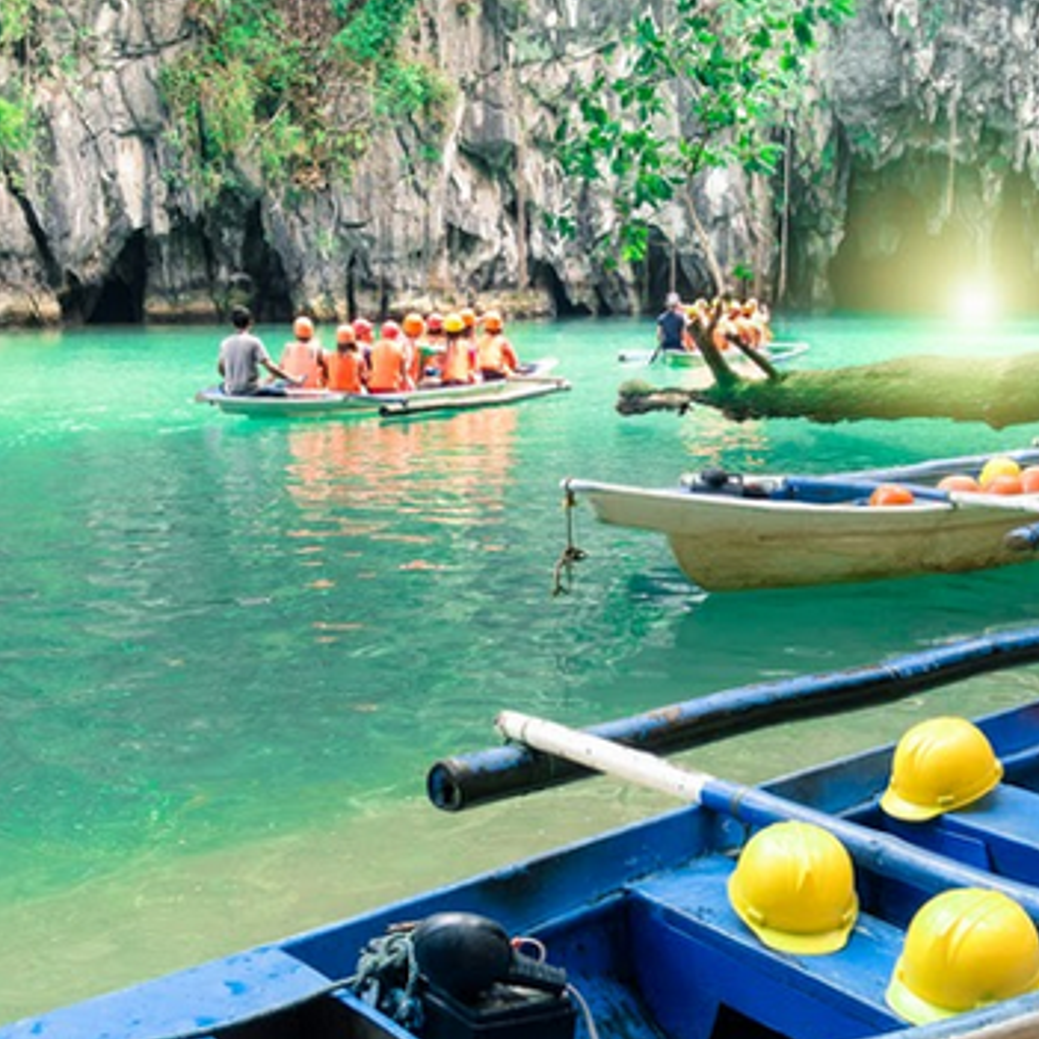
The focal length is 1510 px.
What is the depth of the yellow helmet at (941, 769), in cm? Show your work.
Edge pixels: (890, 769), (1002, 769)
Real span ≈ 32.3 cm
Apparent span = 1002 − 890 = 112 px
Distance = focal length × real span / apparent span = 1510 × 32.3 / 112 = 435.5 cm
